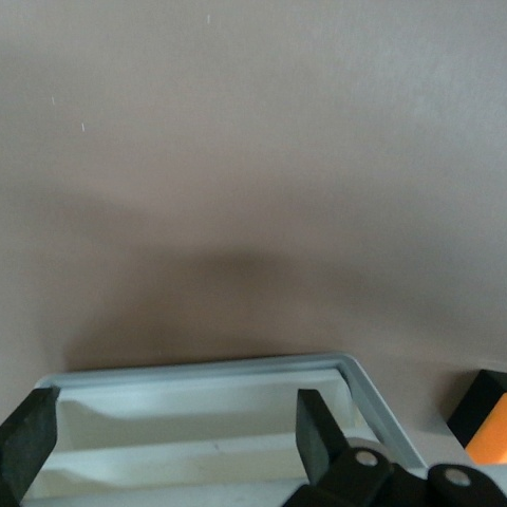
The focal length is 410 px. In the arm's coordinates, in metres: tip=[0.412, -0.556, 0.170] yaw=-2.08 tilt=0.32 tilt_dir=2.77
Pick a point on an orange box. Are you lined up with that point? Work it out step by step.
Orange box: at (505, 438)
Going straight down, the gripper lands at: (177, 249)
Error right in the picture ~ 0.279 m
Error up in the picture ~ -0.171 m
Picture right, in the arm's axes = (cos(yaw), sin(yaw)) = (cos(-2.08), sin(-2.08)) = (-0.487, -0.873)
Picture up, in the arm's axes = (-sin(yaw), cos(yaw)) = (0.873, -0.487)
Move = error right * picture right + error up * picture up = 0.279 * (-0.487, -0.873) + (-0.171) * (0.873, -0.487) = (-0.285, -0.160) m
Target = tip + move = (0.412, -0.556) + (-0.285, -0.160) = (0.127, -0.716) m
Length of the move = sqrt((-0.285)**2 + (-0.160)**2) = 0.327 m
Lined up (within 0.02 m)? 0.327 >= 0.02, so no
